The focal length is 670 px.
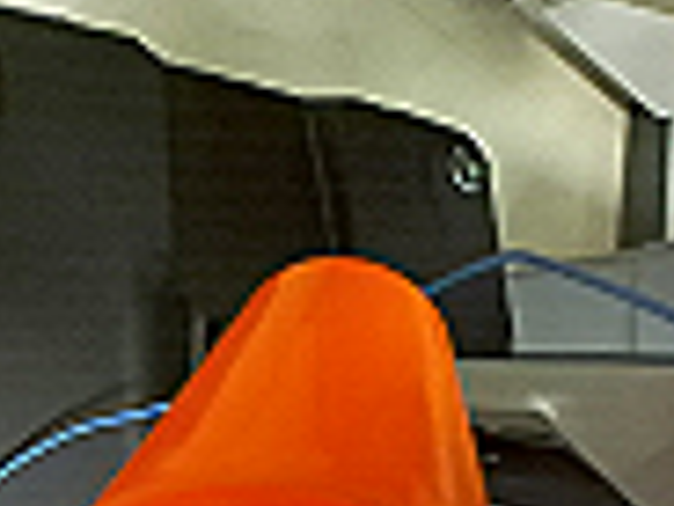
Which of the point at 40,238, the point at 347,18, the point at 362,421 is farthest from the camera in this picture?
the point at 347,18

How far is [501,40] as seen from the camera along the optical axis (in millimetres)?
1377

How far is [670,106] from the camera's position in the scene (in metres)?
1.539

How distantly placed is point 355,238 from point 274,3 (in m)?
0.527

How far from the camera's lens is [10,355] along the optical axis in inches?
17.50

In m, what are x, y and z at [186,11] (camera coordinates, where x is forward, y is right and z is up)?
(0.933, -0.206, 0.333)

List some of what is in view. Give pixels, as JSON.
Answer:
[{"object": "thin blue cable", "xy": [619, 289]}]

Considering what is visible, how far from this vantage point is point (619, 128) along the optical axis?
1.646 metres

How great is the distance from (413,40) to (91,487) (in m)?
0.984

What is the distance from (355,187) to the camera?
0.675 meters

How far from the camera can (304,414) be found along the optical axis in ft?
0.390

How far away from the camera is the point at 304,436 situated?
4.44 inches

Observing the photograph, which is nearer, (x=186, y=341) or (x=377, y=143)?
(x=186, y=341)

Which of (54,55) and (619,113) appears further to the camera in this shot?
(619,113)

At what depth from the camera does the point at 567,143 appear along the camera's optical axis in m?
1.491

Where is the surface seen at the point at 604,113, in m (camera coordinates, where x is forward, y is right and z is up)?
(1.607, 0.647, 0.336)

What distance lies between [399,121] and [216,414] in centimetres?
65.1

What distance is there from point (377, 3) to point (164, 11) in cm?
40.3
